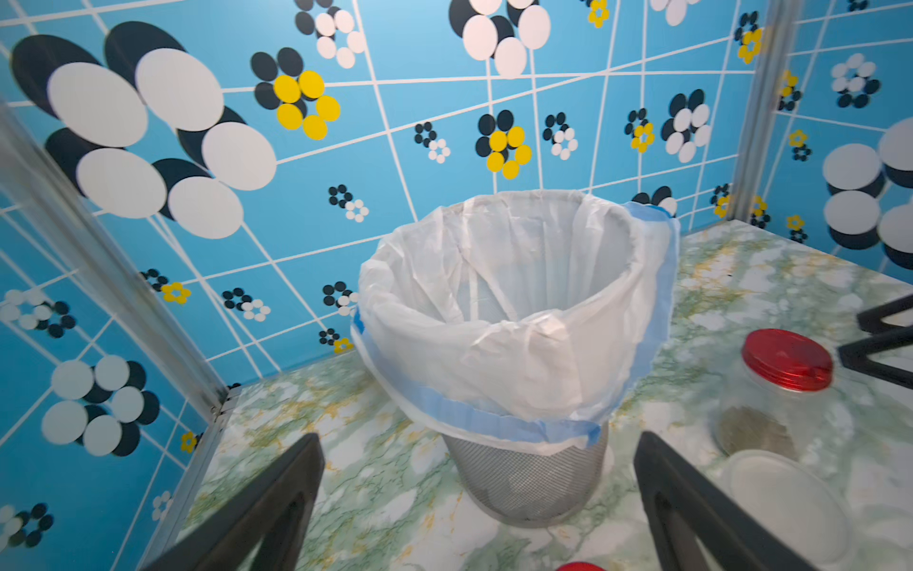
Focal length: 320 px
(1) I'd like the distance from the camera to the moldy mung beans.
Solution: I'd say 32.6 centimeters.
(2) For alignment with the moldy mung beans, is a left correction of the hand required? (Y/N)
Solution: N
